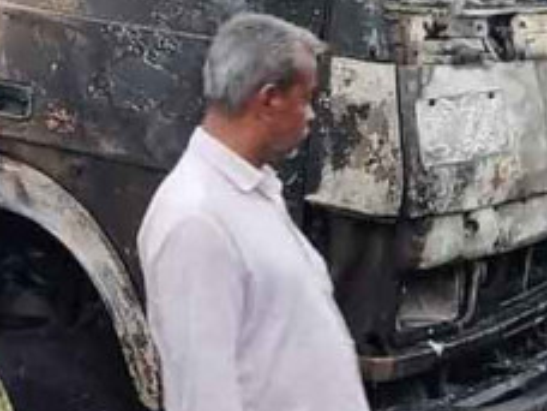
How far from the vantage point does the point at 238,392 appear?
7.41 ft

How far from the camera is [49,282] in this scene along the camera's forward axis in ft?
11.9

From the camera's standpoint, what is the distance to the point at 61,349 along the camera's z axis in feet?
11.5

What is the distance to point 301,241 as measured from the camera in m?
2.39

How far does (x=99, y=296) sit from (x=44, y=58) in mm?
600

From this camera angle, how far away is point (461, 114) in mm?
3121

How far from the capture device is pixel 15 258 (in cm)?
367

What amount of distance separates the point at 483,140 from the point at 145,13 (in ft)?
2.79

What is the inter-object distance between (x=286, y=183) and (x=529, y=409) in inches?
29.4

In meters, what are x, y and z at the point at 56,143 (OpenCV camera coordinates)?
(-0.53, -0.15, 3.32)

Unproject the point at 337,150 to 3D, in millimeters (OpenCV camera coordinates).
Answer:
(142, -122, 3003)

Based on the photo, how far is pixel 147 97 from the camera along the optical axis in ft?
10.5

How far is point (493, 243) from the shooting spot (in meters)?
3.27

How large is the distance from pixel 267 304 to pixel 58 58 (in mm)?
1252

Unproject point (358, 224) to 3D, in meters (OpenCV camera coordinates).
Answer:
(0.19, 0.04, 3.07)

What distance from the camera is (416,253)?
307 centimetres

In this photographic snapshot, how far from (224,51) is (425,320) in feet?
3.50

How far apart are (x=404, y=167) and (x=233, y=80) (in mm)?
735
